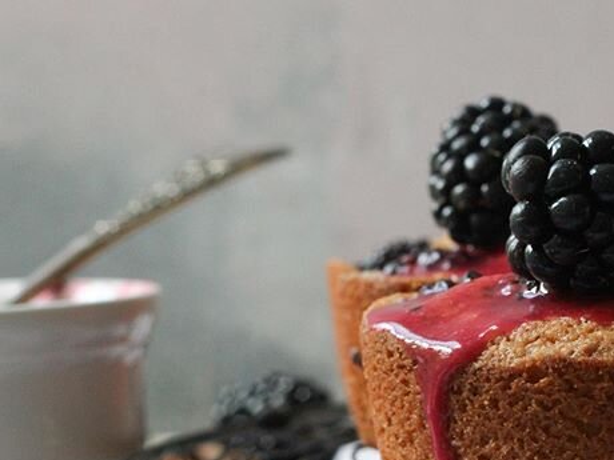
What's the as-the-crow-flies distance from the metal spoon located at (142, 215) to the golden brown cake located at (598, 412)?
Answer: 13.5 cm
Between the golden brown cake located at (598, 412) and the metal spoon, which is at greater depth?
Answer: The metal spoon
